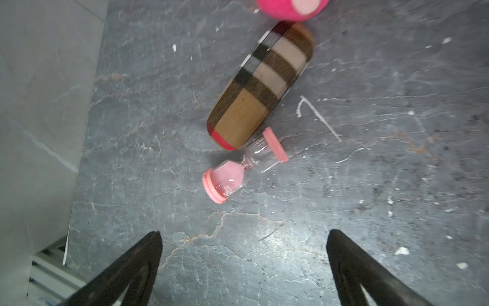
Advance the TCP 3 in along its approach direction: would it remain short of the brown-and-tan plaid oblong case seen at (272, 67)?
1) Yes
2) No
1) Yes

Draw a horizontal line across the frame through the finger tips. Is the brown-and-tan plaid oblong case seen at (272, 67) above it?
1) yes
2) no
1) yes

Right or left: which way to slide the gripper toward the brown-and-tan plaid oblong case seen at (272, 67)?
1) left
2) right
2) right

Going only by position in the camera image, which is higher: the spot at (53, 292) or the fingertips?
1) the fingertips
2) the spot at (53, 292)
1) the fingertips

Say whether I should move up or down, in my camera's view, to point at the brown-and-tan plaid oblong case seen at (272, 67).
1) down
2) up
2) up

